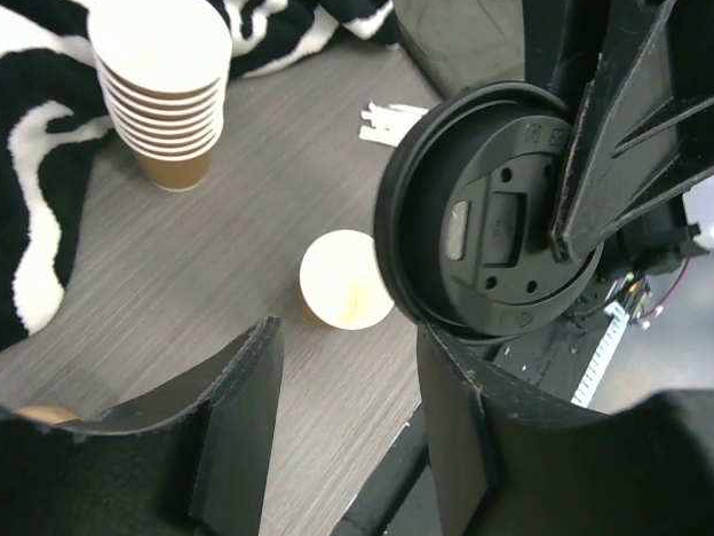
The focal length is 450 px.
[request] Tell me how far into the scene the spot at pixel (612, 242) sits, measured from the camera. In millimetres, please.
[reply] 534mm.
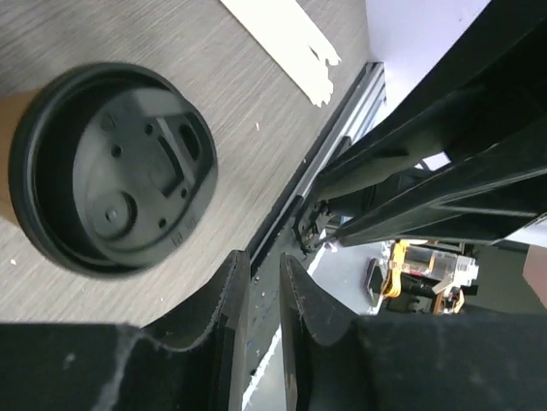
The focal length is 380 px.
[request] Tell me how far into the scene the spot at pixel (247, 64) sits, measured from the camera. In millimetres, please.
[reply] 362mm.
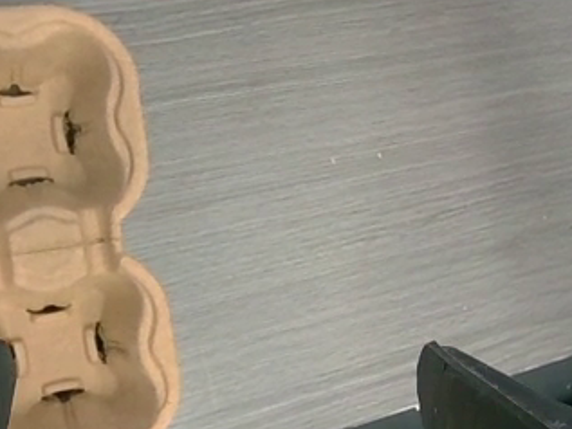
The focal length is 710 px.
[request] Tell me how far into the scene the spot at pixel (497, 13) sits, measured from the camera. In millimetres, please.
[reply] 512mm.
